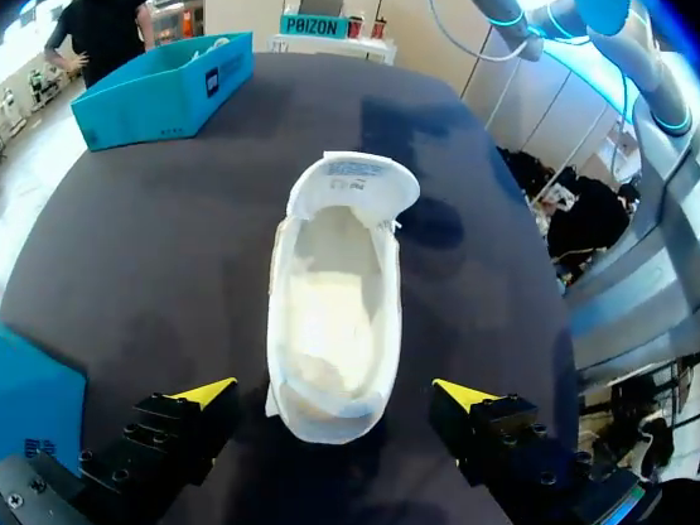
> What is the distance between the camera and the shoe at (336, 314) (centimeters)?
Approximately 24.7 centimeters
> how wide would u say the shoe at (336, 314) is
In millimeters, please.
Approximately 86 millimeters
